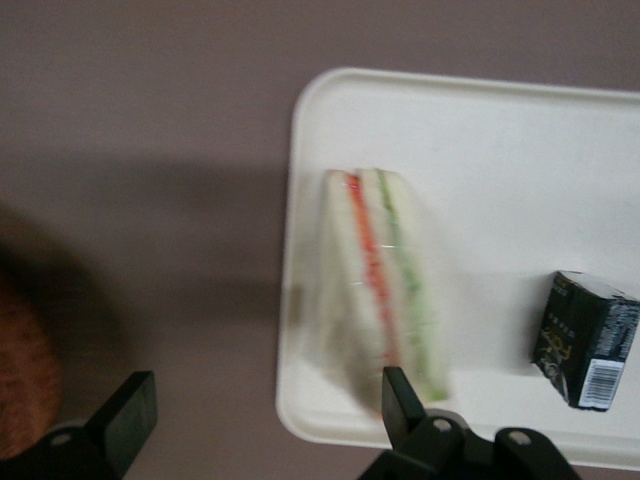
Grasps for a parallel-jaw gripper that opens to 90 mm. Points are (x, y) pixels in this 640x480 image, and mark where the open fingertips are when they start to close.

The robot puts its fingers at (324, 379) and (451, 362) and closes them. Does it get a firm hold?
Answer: Yes

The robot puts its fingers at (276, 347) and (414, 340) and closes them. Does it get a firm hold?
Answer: No

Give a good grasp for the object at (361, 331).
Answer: [[315, 335], [456, 327]]

